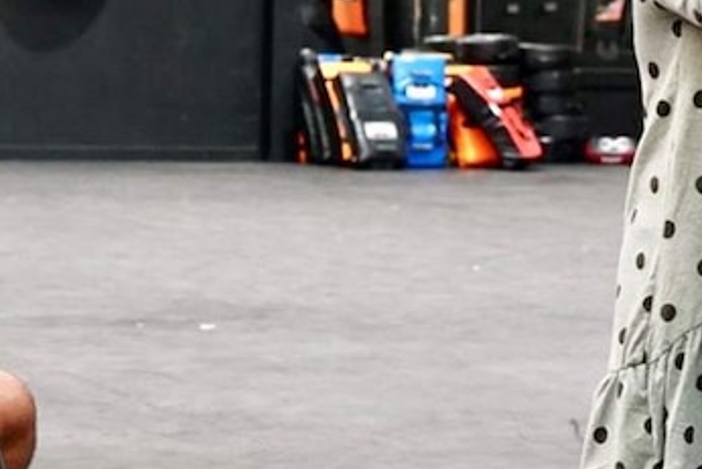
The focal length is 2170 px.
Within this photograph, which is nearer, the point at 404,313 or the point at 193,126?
the point at 404,313

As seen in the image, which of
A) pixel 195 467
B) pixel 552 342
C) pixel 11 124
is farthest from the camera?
pixel 11 124

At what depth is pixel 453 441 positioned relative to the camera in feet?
16.2

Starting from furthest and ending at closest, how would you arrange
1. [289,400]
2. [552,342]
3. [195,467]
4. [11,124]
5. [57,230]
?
[11,124] > [57,230] > [552,342] > [289,400] > [195,467]

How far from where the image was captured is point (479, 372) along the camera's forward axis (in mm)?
5883

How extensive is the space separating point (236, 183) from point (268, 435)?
7240mm

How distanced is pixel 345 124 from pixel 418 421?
8441mm

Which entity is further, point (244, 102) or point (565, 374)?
point (244, 102)

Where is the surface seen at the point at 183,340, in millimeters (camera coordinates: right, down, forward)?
(-490, 309, 6336)

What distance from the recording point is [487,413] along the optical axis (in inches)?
208

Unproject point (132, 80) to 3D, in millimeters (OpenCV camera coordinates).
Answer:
(-1383, -978, 13762)

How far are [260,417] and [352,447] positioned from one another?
0.40m

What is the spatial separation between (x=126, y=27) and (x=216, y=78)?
2.26 ft

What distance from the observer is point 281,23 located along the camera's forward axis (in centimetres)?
1400

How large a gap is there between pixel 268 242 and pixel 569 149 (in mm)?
6010

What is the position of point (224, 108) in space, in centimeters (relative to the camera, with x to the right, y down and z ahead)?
(-82, -81, 1404)

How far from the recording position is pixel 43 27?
13402mm

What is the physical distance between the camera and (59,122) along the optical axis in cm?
1356

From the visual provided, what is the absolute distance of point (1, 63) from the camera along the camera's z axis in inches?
523

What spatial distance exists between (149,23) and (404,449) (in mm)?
9207

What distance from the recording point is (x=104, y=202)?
10737 millimetres

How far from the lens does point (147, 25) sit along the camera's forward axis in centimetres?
1375
